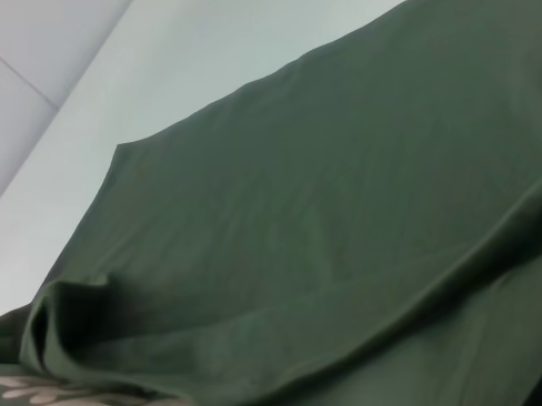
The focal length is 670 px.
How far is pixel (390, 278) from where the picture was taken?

About 35.0 centimetres.

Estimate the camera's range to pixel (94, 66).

I'd say 112.4 centimetres.

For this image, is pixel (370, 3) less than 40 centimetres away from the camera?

no

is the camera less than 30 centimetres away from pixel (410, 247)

no

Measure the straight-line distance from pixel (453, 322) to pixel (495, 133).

Around 12.2 centimetres.

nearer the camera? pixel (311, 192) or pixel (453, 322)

Pixel (453, 322) is nearer.

